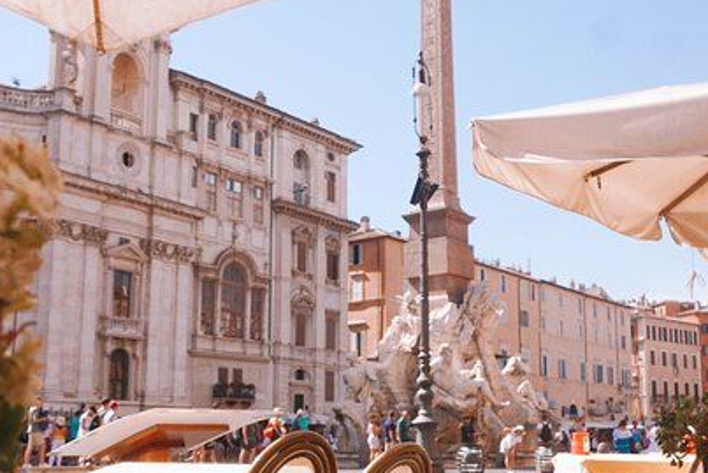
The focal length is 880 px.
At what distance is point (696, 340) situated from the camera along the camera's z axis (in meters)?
78.8

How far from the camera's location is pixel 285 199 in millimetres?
42390

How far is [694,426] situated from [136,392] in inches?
1305

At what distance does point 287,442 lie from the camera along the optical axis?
2852mm

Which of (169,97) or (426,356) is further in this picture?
(169,97)

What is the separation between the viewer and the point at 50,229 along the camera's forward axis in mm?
502

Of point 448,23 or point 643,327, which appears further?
point 643,327

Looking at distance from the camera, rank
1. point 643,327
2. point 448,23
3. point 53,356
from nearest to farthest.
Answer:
point 448,23 < point 53,356 < point 643,327

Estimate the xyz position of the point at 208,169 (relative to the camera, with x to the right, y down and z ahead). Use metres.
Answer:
(-6.53, -2.96, 39.94)

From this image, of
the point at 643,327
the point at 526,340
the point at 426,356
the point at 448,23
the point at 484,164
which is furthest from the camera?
the point at 643,327

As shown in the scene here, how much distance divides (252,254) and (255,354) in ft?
15.1

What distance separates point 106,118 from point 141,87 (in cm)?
255

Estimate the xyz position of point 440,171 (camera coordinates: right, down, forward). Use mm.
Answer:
(1811, -1355, 18614)

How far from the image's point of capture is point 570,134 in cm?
329

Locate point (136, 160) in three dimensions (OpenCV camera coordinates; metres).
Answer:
(-8.99, -3.09, 36.86)

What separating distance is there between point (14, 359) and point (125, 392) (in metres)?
35.3

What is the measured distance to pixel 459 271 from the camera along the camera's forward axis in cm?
1800

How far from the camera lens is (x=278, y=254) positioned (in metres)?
41.5

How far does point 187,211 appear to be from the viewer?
124 ft

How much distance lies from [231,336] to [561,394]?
27849 mm

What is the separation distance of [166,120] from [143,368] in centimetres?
1093

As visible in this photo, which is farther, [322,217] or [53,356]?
[322,217]

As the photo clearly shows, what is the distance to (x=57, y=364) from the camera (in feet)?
102
